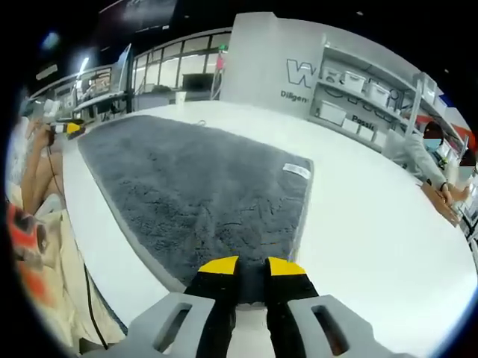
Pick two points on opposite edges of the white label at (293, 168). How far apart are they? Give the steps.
Actual span ≈ 5.3 cm
Opposite edges: (283, 165), (310, 175)
Span in the image = √((310 − 283)² + (175 − 165)²) = 29 px
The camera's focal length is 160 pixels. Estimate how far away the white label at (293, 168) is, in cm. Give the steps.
Distance from the camera = focal length × actual span / span in the image = 160 × 5.3 / 29 = 29.2 cm
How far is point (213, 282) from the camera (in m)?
0.07
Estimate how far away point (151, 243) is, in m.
0.12
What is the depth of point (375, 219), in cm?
20.9
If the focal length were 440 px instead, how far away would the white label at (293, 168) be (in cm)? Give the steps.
Distance from the camera = focal length × actual span / span in the image = 440 × 5.3 / 29 = 80.4 cm
